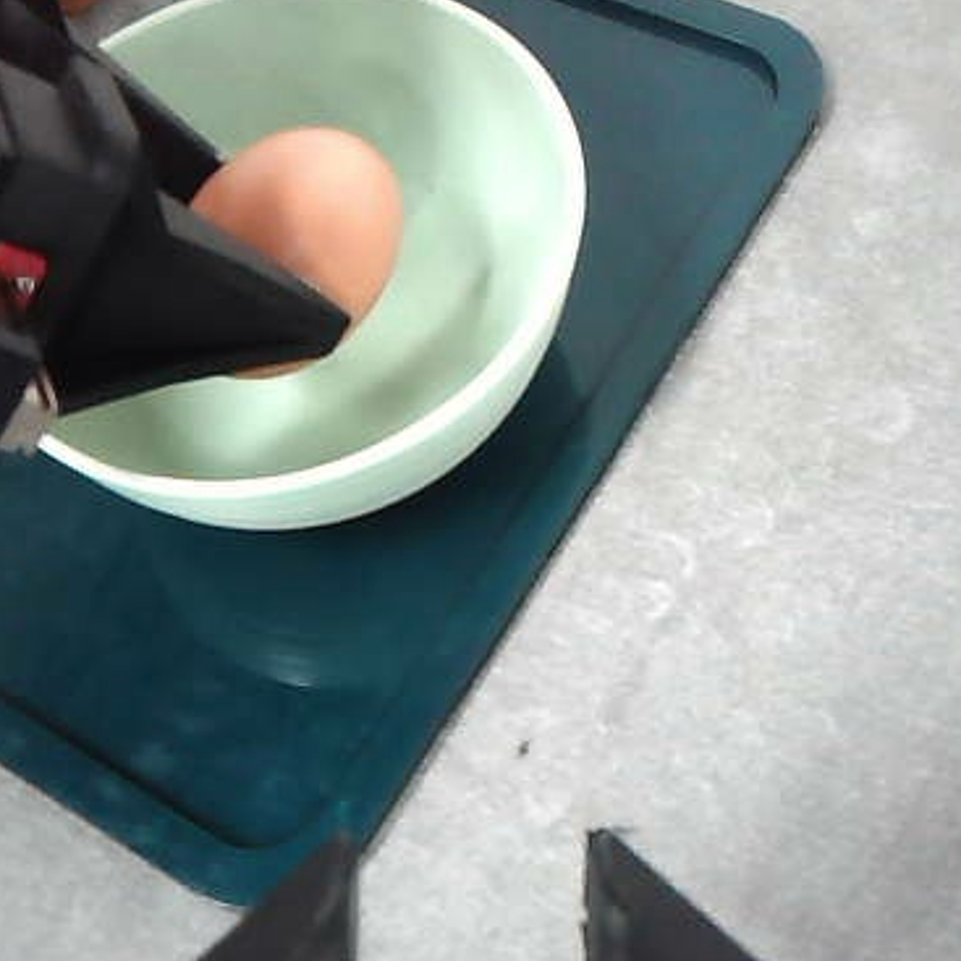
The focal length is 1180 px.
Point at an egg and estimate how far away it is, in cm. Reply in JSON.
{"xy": [307, 197], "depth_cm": 23.6}
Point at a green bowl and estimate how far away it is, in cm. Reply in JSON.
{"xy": [383, 61], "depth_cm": 27.7}
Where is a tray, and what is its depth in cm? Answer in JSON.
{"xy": [231, 697], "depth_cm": 26.9}
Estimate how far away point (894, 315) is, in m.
0.292
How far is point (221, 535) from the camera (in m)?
0.286
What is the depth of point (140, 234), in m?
0.198
